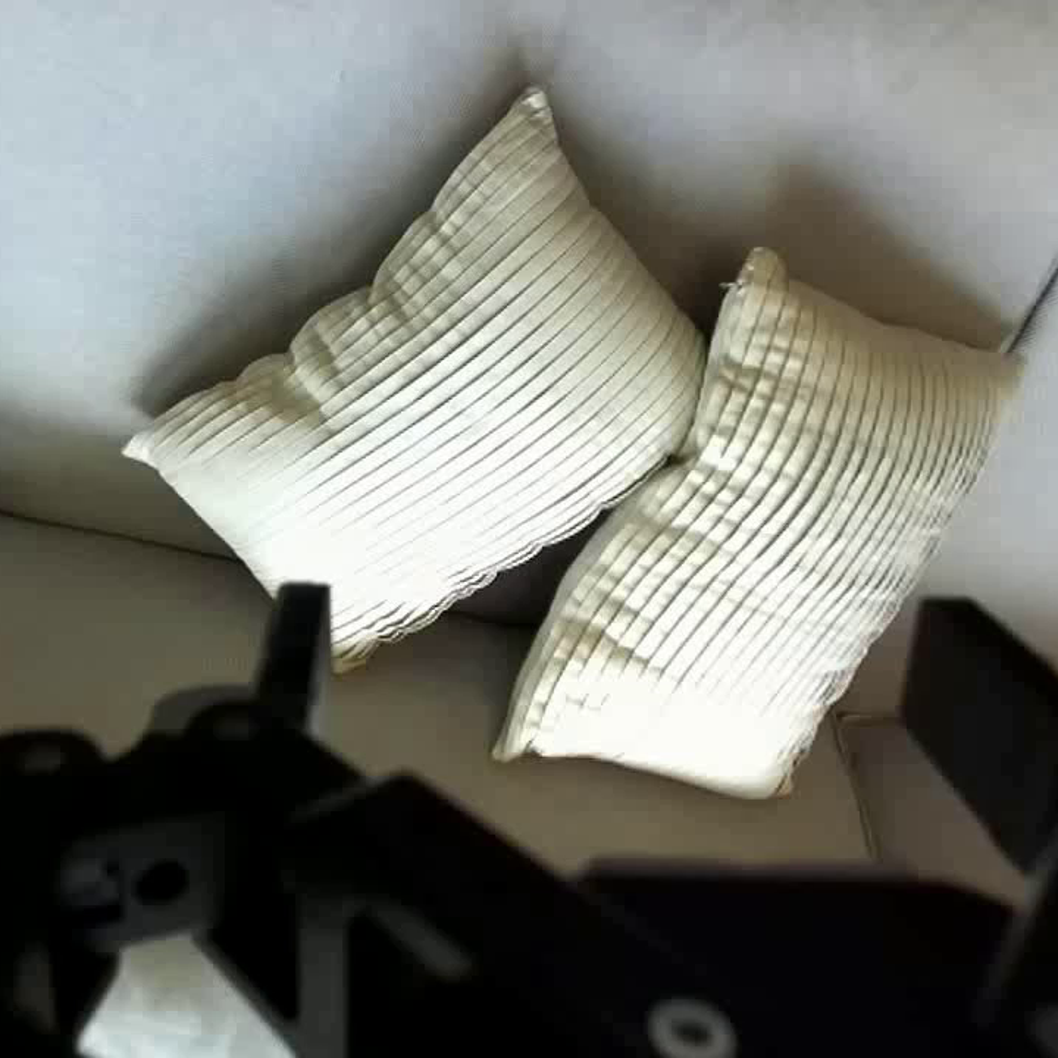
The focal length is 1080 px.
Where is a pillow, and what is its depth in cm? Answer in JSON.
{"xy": [470, 406], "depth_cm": 75.9}
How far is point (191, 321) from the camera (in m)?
0.869
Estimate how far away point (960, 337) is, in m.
0.863
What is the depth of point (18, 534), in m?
0.997
